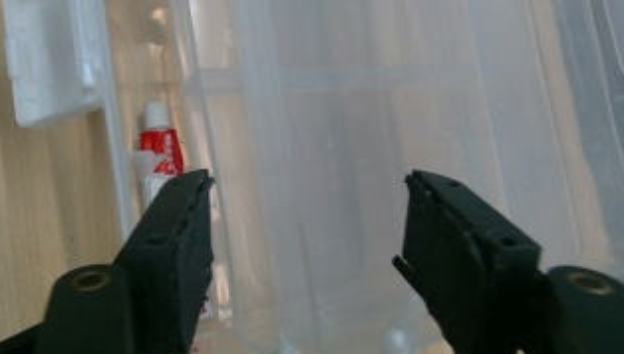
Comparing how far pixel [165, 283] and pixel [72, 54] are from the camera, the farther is pixel [72, 54].
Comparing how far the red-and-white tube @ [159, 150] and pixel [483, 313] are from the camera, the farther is the red-and-white tube @ [159, 150].
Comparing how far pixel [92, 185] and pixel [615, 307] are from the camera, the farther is pixel [92, 185].
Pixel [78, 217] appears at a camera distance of 236 millimetres.
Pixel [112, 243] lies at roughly 244 millimetres from the camera.
